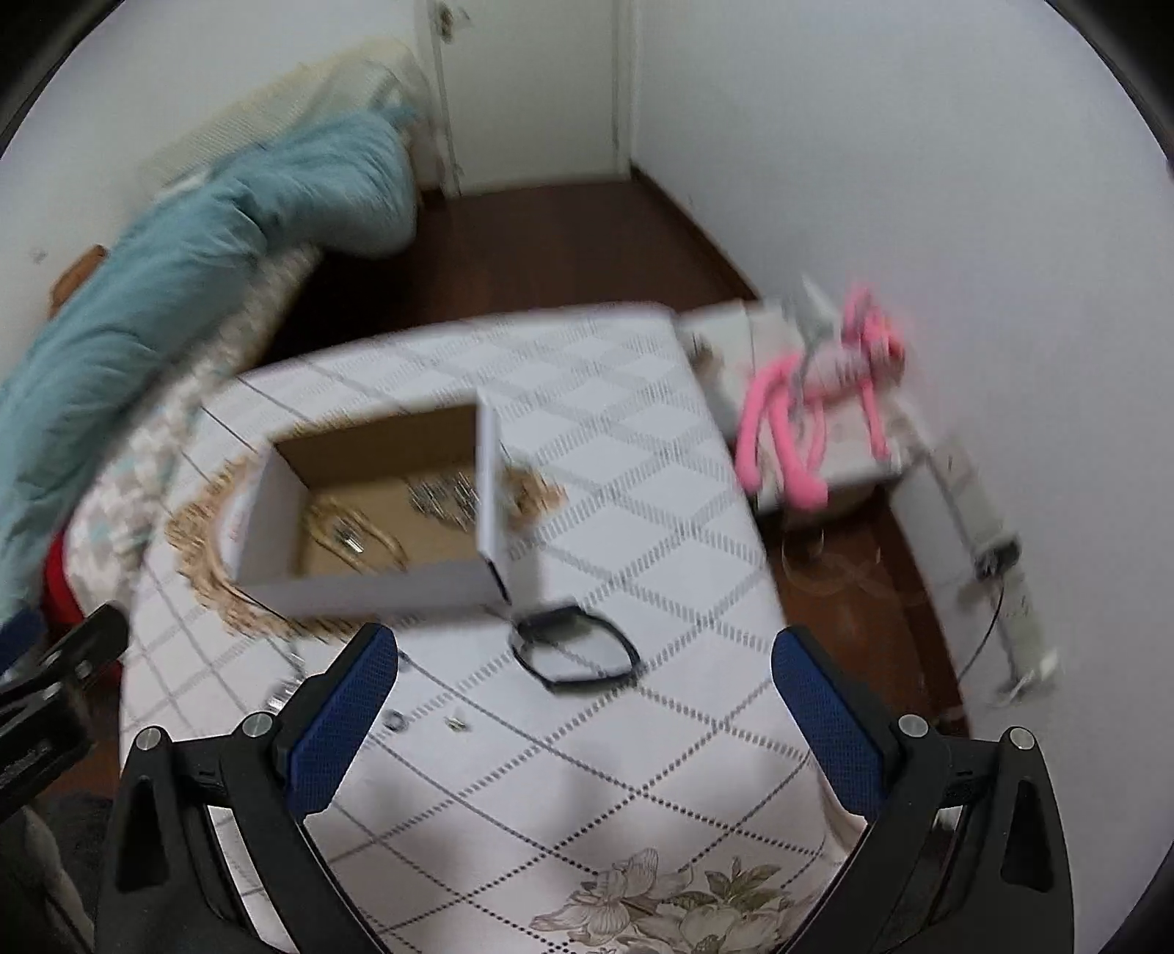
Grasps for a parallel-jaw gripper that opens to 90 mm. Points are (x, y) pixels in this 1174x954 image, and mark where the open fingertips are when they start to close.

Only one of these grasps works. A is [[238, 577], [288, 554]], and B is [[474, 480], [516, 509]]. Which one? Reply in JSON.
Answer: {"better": "A", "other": "off_balance"}

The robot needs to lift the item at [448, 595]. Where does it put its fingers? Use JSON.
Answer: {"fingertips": [[401, 557], [403, 629]]}

